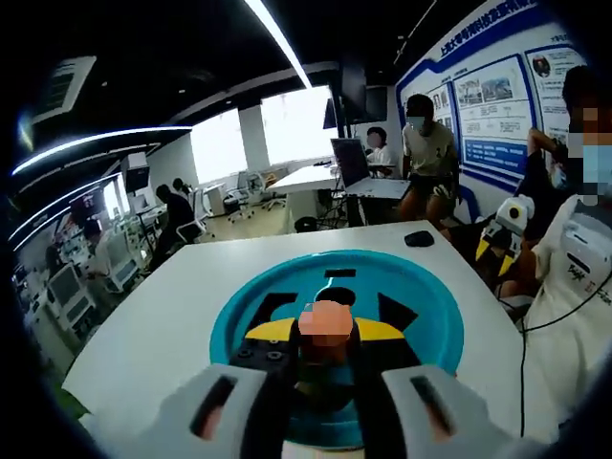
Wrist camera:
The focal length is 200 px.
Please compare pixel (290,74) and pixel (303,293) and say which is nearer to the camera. pixel (303,293)
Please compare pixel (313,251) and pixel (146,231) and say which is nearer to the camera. pixel (313,251)
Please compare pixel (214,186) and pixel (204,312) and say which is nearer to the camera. pixel (204,312)
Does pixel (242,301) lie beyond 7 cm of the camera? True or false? true
